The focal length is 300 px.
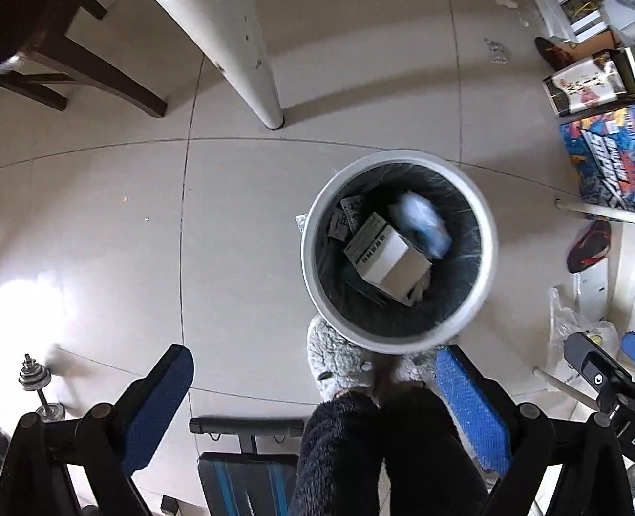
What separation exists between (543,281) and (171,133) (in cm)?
98.6

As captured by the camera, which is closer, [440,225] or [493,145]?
[440,225]

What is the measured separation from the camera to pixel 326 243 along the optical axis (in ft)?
1.41

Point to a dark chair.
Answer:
[66,55]

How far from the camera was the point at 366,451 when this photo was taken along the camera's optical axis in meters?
0.40

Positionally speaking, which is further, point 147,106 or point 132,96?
point 147,106

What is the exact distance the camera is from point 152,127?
1.852 ft

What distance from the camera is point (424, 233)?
0.39 metres

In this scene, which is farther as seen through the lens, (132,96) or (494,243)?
(132,96)

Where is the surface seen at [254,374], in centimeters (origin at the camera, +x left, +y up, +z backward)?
(14.5, -27.0, -64.4)

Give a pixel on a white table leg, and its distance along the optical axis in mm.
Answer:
(257,70), 293 mm

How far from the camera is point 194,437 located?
0.67 meters

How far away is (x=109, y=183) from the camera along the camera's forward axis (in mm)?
580

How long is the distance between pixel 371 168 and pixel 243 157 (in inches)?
13.39

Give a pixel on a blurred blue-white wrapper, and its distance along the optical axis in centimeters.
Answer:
[423, 222], 38.7 centimeters

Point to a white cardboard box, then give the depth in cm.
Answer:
[386,263], 37.7 cm

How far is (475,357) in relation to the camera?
0.65 meters

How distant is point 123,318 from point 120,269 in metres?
0.13

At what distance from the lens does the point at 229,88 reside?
1.824 ft

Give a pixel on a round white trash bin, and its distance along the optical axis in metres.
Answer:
(401, 337), 0.367 metres

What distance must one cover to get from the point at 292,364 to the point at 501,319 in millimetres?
523

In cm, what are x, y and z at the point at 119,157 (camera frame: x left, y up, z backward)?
(47.2, 24.3, -57.2)
